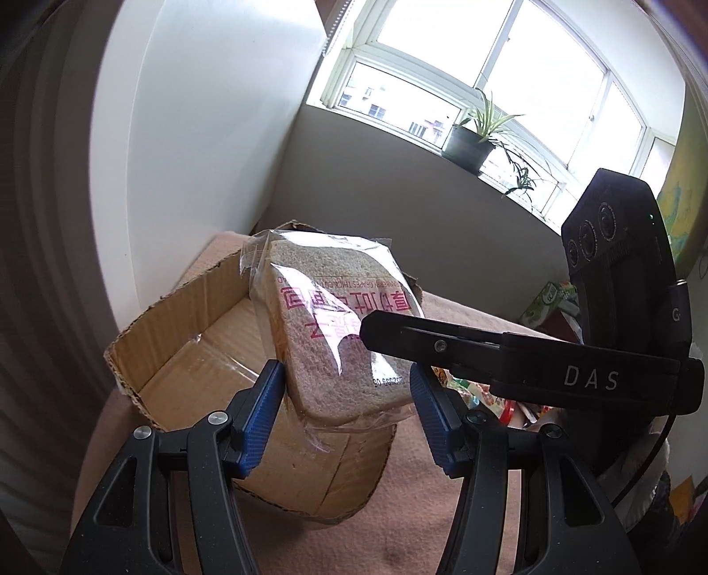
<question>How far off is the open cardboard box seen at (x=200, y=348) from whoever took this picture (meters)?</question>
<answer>0.198 meters.</answer>
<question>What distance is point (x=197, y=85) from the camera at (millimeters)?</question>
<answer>145 millimeters.</answer>
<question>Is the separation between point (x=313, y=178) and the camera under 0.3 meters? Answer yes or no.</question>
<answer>No.</answer>
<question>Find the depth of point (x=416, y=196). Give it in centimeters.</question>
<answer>74.1 centimeters.</answer>
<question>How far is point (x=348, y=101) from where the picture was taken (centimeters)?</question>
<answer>118.5 centimeters.</answer>
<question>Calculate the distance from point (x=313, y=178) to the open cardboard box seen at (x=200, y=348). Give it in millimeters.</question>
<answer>626 millimeters.</answer>
